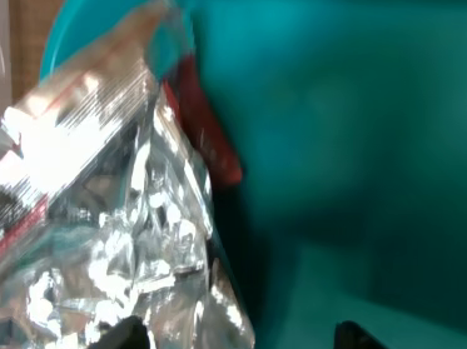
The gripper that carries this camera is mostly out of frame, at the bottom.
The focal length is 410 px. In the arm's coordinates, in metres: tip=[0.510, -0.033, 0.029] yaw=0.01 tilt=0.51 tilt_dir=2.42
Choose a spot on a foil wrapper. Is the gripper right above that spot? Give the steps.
Foil wrapper: pixel (88, 250)
Where the gripper would land: (277, 295)
Gap right in the picture ≈ -0.041 m
Gap up in the picture ≈ 0.017 m
Picture right, in the arm's axes = (cos(yaw), sin(yaw)) = (cos(0.01), sin(0.01)) = (1.000, 0.010)
Picture up, in the arm's axes = (-sin(yaw), cos(yaw)) = (-0.010, 1.000)
Move = gap right × picture right + gap up × picture up = -0.041 × (1.000, 0.010) + 0.017 × (-0.010, 1.000) = (-0.041, 0.017) m
Target = tip + move = (0.510, -0.033) + (-0.041, 0.017) = (0.469, -0.016) m
Distance to move = √((-0.041)² + 0.017²) = 0.044 m
Lined up (within 0.02 m)? 0.044 ≥ 0.02, so no
